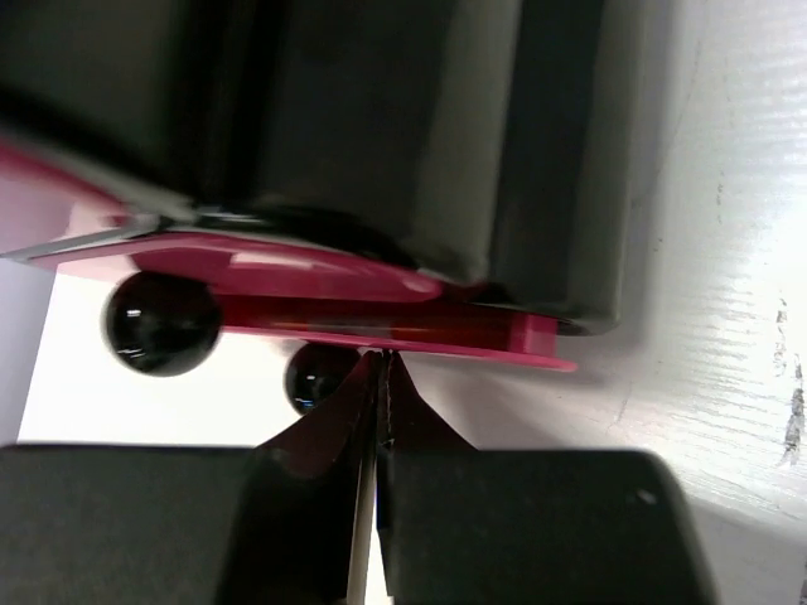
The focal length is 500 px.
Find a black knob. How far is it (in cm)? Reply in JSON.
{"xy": [164, 318], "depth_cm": 12.8}
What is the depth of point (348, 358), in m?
0.18
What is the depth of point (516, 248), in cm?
10.1
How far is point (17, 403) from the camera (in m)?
0.71
